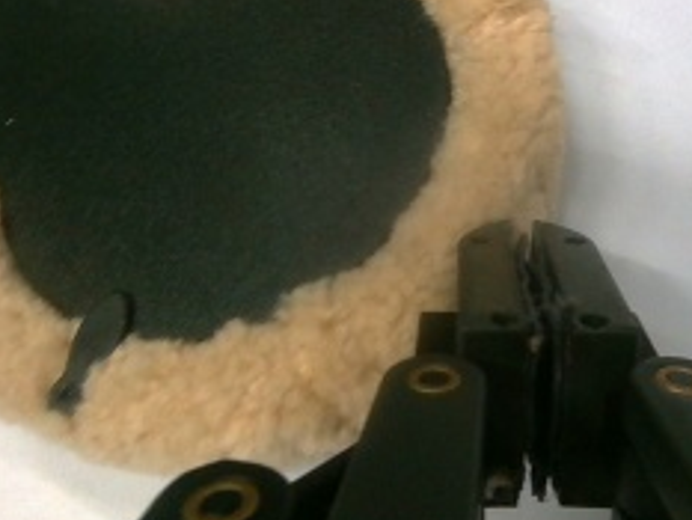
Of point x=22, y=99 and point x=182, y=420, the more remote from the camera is point x=22, y=99.
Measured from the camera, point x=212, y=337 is 11 cm away.
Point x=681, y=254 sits 12 cm from the camera.
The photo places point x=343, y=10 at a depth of 13 cm.
